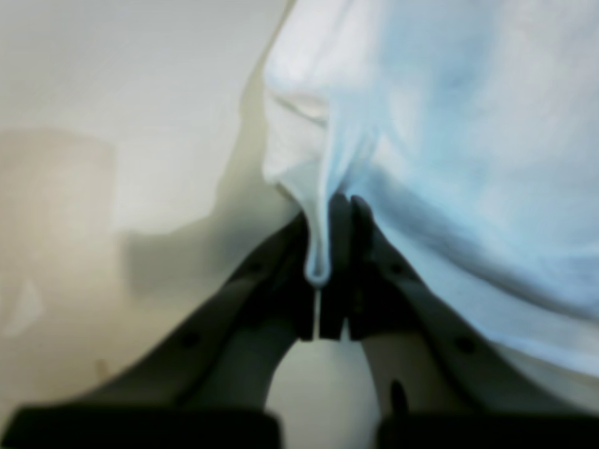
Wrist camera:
Q: Depth to the spot at 67,168, please.
A: 7.1 centimeters
B: 12.3 centimeters
A: B
Q: is the camera less than 30 centimeters away from the spot at 569,19
A: Yes
B: No
A: A
Q: What's the camera's distance to the spot at 488,170?
A: 43.1 centimeters
B: 18.5 centimeters
C: 28.3 centimeters
D: 12.2 centimeters
A: D
Q: What's the depth to the spot at 510,153?
A: 5.9 centimeters
B: 12.2 centimeters
A: B
Q: depth from camera for the spot at 145,114
A: 19.5 centimeters
B: 12.1 centimeters
A: B
Q: I want to know how far the spot at 122,189 is from the camera.
A: 12.6 centimeters
B: 6.2 centimeters
A: A
Q: How far from the camera would you say the spot at 196,126 is?
A: 6.1 centimeters
B: 12.4 centimeters
A: B
